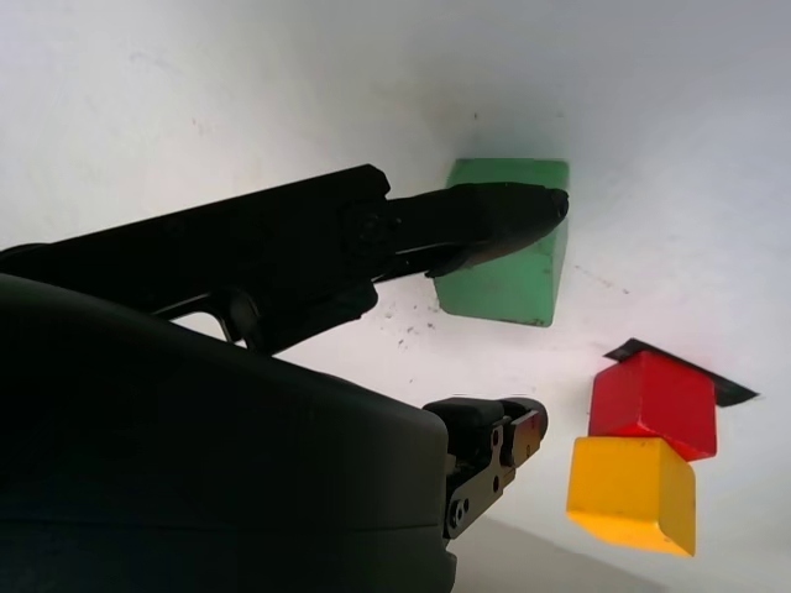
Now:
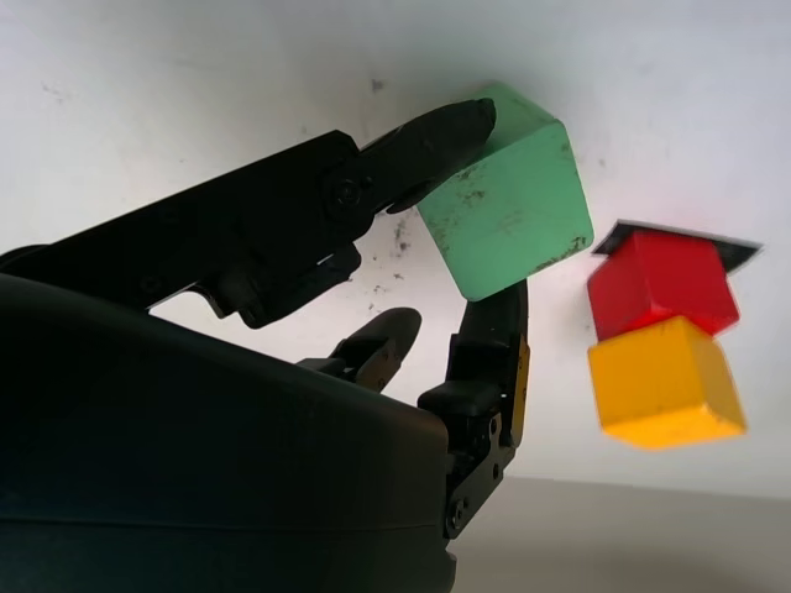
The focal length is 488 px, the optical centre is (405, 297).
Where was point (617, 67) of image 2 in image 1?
[655, 226]
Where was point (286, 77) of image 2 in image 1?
[384, 158]
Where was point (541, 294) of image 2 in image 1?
[551, 373]
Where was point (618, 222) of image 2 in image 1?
[632, 339]
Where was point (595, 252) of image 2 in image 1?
[606, 355]
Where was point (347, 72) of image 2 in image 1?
[434, 169]
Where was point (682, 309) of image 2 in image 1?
[664, 433]
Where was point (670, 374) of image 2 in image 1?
[636, 486]
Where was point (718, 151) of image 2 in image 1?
[730, 310]
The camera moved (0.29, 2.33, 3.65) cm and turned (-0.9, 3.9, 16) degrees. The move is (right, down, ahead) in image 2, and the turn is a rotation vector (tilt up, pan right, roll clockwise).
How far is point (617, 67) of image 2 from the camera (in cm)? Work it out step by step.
Same point in image 1: (655, 226)
Lens distortion: small
With the camera's turn undone = (655, 226) rotated by (0.9, -3.9, -16) degrees = (586, 161)
Parallax in y = 161 - 67 = 94 px
Pixels from centre = 161 - 297 = -136 px
Depth = (focal length × move down - pixels from centre × move ahead) / parallax = (488 × 2.33 - (-136) × 3.65) / 94 = (1137.04 - (-496.4)) / 94 = 1633.44 / 94 = 17.4 cm
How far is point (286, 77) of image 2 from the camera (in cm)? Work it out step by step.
Same point in image 1: (384, 158)
Lens distortion: small
With the camera's turn undone = (384, 158) rotated by (0.9, -3.9, -16) degrees = (312, 165)
Parallax in y = 165 - 77 = 88 px
Pixels from centre = 165 - 297 = -132 px
Depth = (focal length × move down - pixels from centre × move ahead) / parallax = (488 × 2.33 - (-132) × 3.65) / 88 = (1137.04 - (-481.8)) / 88 = 1618.84 / 88 = 18.4 cm
